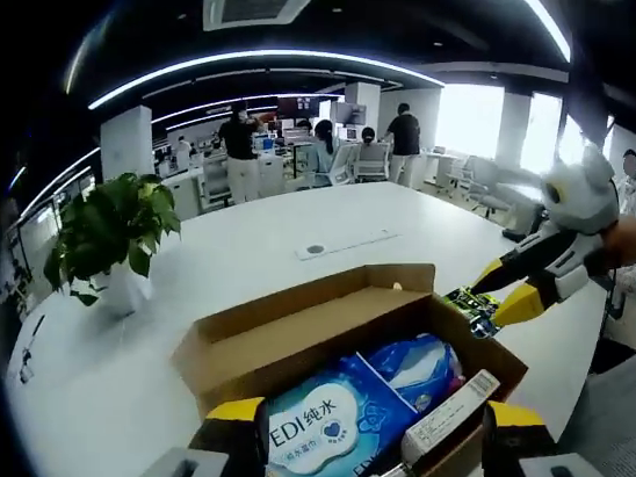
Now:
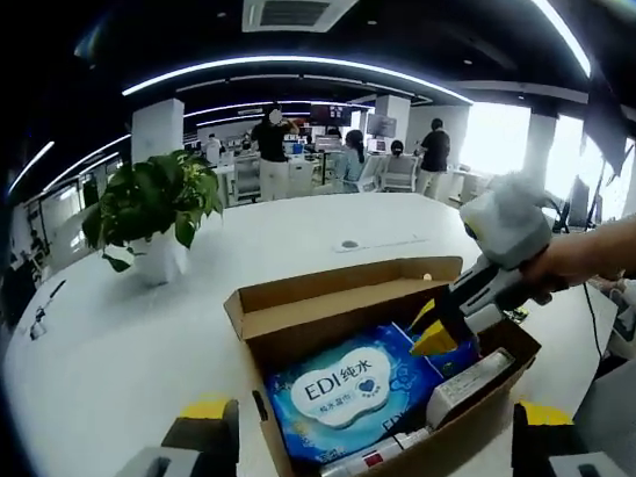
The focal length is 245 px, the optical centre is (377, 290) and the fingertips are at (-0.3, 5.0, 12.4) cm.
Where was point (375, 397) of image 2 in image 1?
[342, 443]
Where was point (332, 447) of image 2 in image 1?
out of view
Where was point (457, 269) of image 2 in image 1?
[430, 278]
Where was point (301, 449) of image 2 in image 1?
out of view
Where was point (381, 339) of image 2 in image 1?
[345, 372]
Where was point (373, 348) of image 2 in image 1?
[337, 384]
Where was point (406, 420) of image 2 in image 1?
[378, 463]
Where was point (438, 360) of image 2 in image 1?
[410, 393]
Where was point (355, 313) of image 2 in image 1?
[316, 348]
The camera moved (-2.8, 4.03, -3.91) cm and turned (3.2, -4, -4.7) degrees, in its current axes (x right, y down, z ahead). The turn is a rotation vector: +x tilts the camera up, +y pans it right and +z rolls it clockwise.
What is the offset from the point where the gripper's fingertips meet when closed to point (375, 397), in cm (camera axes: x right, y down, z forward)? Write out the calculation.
In image 1: (342, 443)
Lens distortion: too large to triangulate
Depth ≈ 22.2 cm
Right of the camera ≈ -0.2 cm
Down from the camera ≈ 10.3 cm
From the fingertips = (right, down, depth) − fingertips = (-0.2, 10.3, 22.2) − (-0.3, 5.0, 12.4) = (0.1, 5.3, 9.8) cm
Between the fingers? no
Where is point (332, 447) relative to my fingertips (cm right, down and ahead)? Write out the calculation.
In image 1: out of view, so can't triangulate
Depth ≈ 18.8 cm
Right of the camera ≈ -4.1 cm
Down from the camera ≈ 14.3 cm
From the fingertips = (right, down, depth) − fingertips = (-4.1, 14.3, 18.8) − (-0.3, 5.0, 12.4) = (-3.8, 9.3, 6.4) cm
Between the fingers? no
